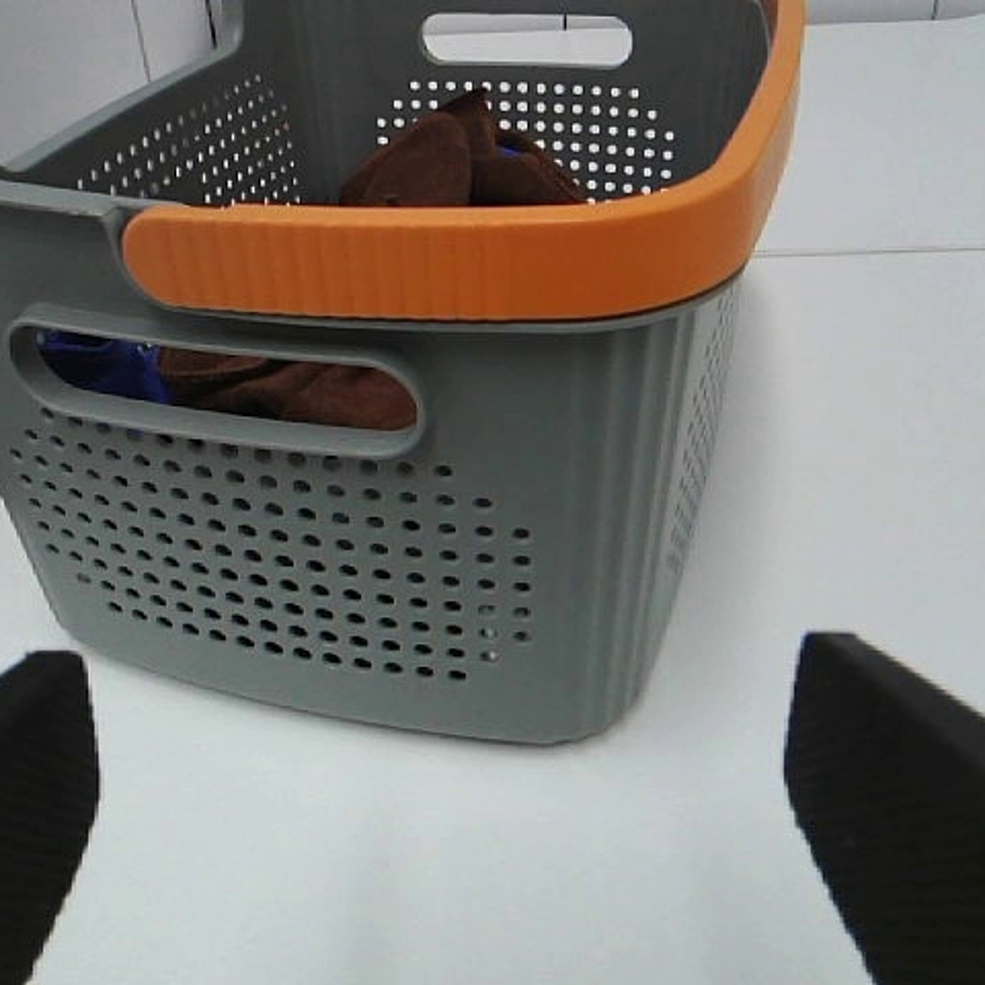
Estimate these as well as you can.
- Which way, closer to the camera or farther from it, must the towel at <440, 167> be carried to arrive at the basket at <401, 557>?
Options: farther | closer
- closer
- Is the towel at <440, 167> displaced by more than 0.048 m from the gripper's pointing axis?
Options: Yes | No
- No
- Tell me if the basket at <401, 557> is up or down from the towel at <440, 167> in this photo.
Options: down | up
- down
